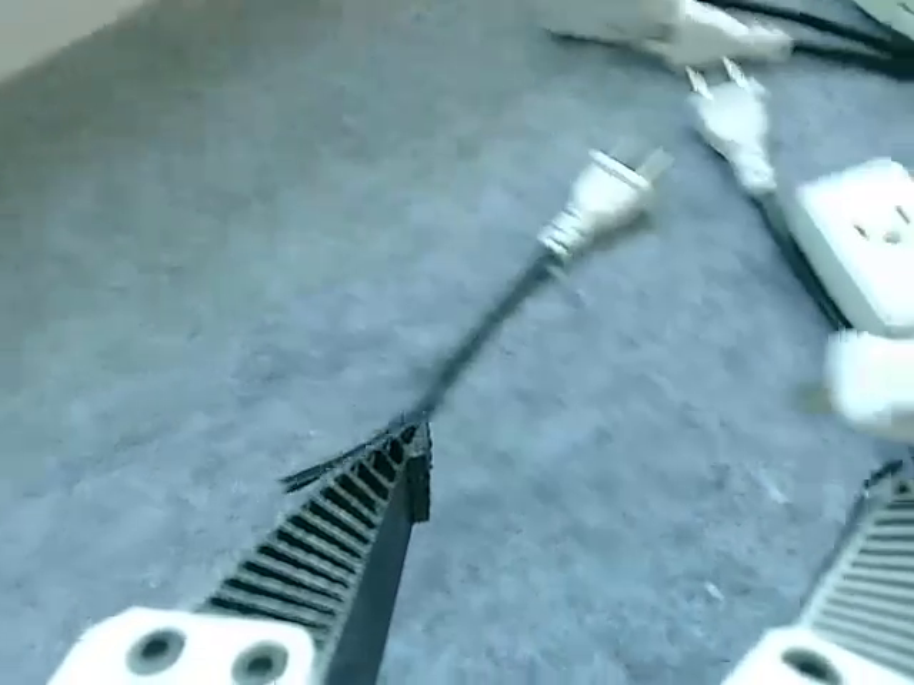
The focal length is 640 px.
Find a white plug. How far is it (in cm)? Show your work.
Pixel: (610, 193)
Edges: (575, 183), (633, 219)
Size in the image = sqrt((633 - 575)**2 + (219 - 183)**2) = 68 px
Actual size ~ 2.4 cm
Depth = focal length * actual size / size in the image = 640 * 2.4 / 68 = 22.6 cm
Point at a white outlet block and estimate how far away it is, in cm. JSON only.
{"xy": [851, 221], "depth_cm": 18.2}
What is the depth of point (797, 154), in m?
0.218
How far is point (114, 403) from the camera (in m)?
0.259
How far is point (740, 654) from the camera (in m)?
0.163
